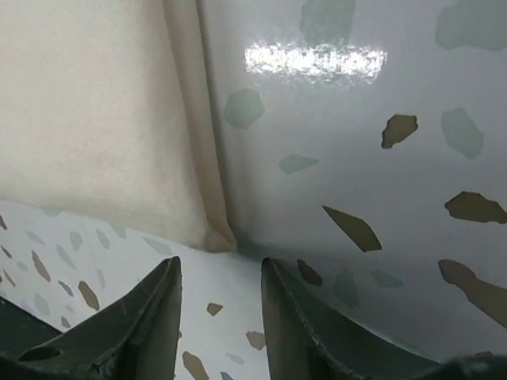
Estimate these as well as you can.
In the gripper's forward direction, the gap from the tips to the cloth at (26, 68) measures 45 mm.
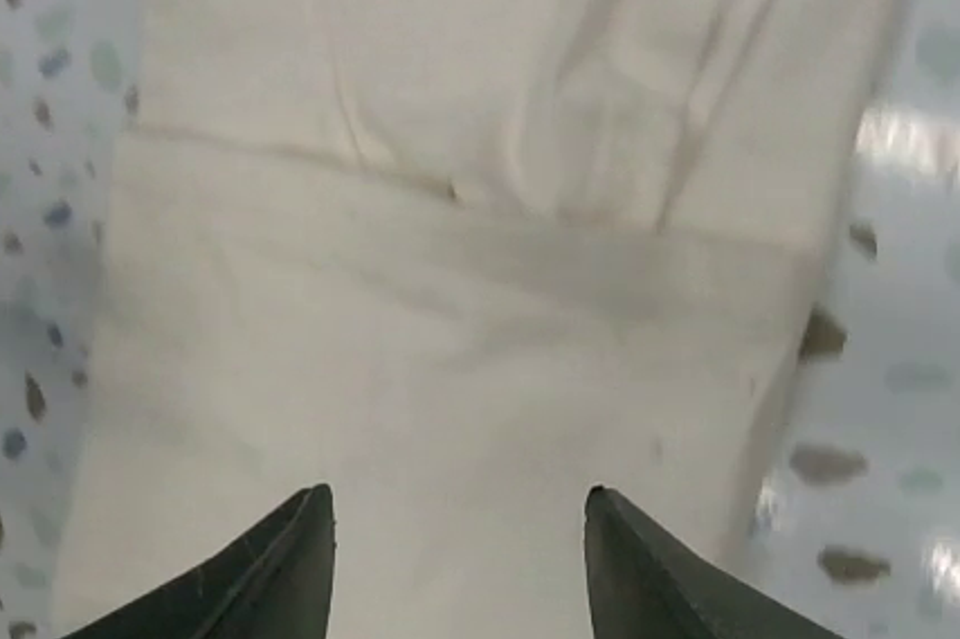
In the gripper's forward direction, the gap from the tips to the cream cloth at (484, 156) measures 156 mm.
